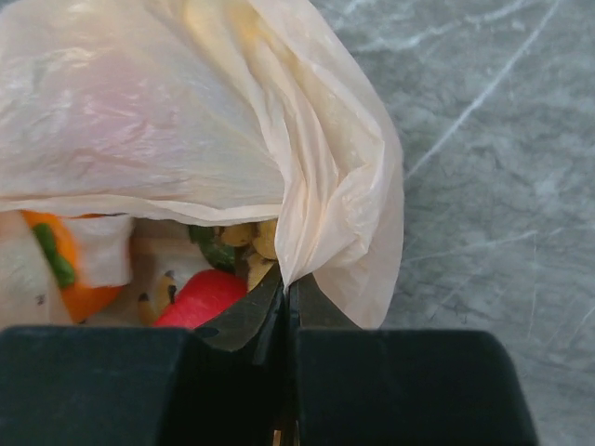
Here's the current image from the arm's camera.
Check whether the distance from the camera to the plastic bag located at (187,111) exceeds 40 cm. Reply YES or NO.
NO.

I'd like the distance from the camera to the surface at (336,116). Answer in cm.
Around 16.1 cm.

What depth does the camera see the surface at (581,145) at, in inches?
Around 9.0 in.

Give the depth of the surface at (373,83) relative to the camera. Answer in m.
Around 0.245 m.

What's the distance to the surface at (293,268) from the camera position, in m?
Around 0.122 m.

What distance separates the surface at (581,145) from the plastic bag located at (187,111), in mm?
Around 238 mm.

